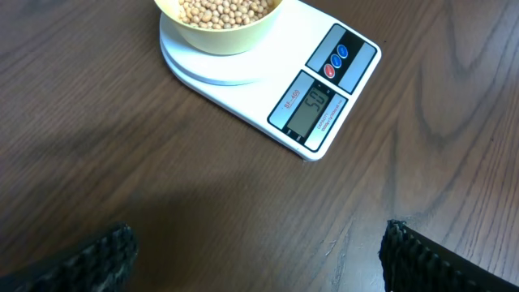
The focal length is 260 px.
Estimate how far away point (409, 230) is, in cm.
8.7
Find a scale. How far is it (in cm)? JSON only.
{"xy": [289, 84], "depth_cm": 25.4}
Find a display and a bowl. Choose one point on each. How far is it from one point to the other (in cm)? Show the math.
Display: pixel (312, 106), depth ≈ 25.1 cm
Bowl: pixel (220, 41), depth ≈ 21.6 cm
Gap in the image plane ≈ 9.5 cm
Depth gap = 25.1 - 21.6 = 3.5 cm
Total distance = √(gap in the image plane² + depth gap²) = √(9.5² + 3.5²) = 10.1 cm
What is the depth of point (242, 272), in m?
0.22
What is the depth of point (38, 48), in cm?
29.1
